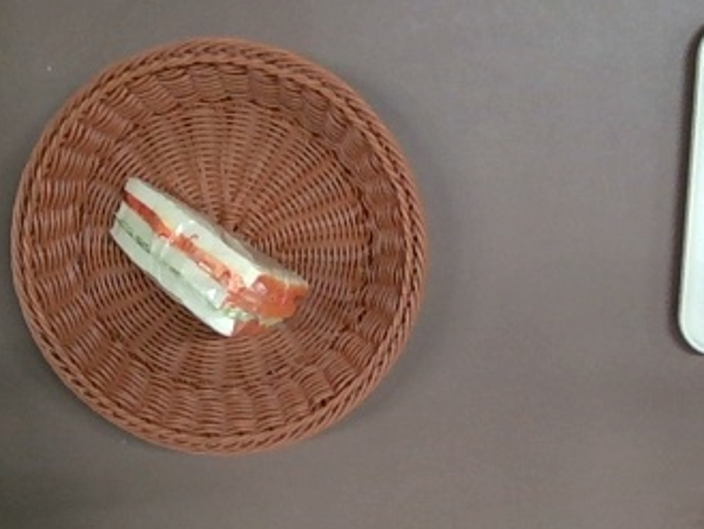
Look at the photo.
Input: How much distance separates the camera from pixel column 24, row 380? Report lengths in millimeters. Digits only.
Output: 644
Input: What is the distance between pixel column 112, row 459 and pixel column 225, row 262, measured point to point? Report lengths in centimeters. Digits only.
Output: 23.3
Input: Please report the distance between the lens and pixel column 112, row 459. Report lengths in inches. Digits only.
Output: 25.9
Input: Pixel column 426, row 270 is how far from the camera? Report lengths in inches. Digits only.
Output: 25.9
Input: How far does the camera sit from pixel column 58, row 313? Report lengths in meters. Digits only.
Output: 0.599
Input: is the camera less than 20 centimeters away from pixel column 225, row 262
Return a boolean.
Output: False
